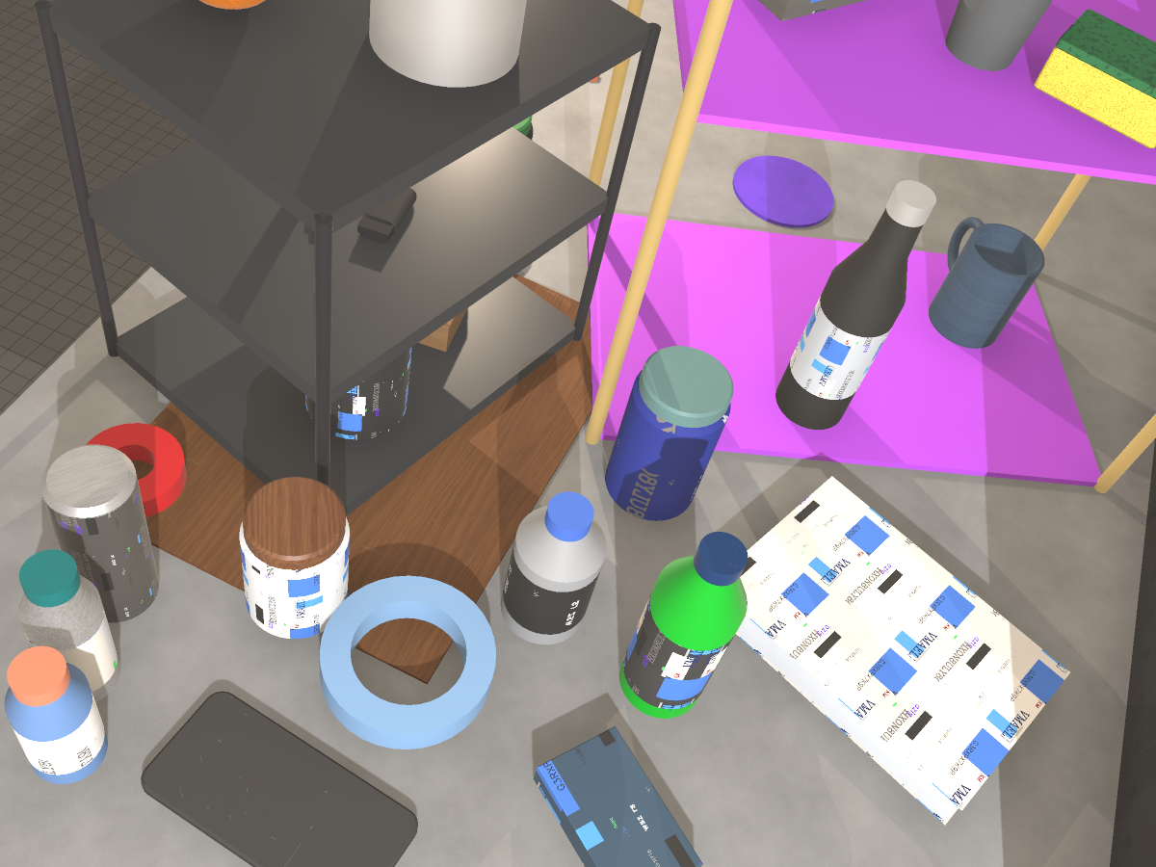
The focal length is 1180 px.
Give the depth of the bottle at <68, 617> relative to the camera. I need it in cm. Digits only.
=> 67.0
Give me the depth of the spot at <866, 646>. I need it in cm. Digits only.
=> 83.6
Is the spot at <883, 634> less than 65 centimeters from the camera?
=> no
Distance, the bottle at <68, 617> to the spot at <643, 589>, in cm? Digits only.
=> 39.2
What's the distance to the spot at <798, 314> from the camera position, in cm? Digits only.
=> 106.7
Taking depth into account, what's the distance between the spot at <866, 646> and the spot at <798, 314>, in cm? Digits only.
=> 34.8
Find the depth of the spot at <643, 589>. I need it in cm. Digits only.
=> 86.7
